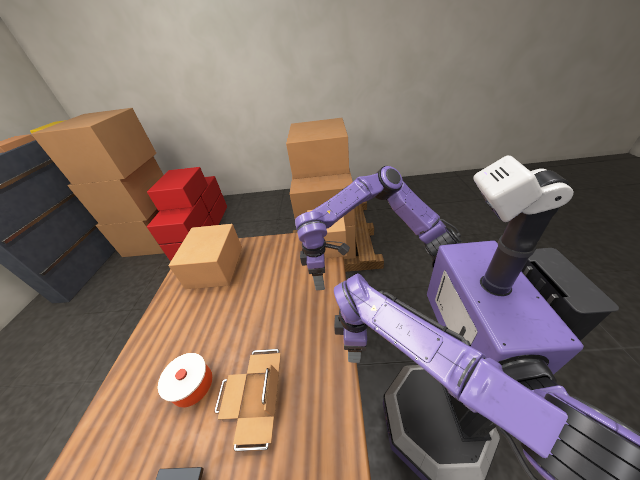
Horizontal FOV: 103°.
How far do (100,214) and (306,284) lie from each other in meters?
2.48

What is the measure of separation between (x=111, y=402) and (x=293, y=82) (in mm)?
3074

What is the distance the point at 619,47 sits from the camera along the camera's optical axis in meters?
2.68

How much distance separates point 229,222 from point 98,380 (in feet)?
6.20

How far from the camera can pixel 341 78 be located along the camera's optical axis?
111.21 inches

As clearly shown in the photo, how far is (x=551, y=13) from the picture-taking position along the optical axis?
250.0 centimetres

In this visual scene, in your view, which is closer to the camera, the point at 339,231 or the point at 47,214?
the point at 339,231

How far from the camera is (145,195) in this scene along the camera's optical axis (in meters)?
2.56

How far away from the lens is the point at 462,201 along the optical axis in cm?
298.4

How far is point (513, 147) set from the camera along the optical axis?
3353 millimetres

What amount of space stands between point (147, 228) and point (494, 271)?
2989 millimetres

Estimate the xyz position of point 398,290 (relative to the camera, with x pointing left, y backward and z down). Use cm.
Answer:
(-65.6, -211.7, 42.2)

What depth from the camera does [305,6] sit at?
2441 millimetres

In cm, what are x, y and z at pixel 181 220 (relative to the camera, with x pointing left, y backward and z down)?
(130.3, -238.5, -18.3)

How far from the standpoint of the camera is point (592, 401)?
1.41m

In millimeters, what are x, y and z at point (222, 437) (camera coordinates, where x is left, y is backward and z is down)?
(312, -812, 632)

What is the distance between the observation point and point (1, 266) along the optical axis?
2.29m

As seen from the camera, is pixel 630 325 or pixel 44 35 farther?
pixel 44 35

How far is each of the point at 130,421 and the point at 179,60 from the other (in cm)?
323.4

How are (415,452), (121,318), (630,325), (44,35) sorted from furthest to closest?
(44,35) → (121,318) → (630,325) → (415,452)

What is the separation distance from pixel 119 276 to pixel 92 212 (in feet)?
2.23

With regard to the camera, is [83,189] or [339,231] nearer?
[339,231]

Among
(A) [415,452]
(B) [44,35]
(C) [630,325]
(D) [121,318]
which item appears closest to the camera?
(A) [415,452]
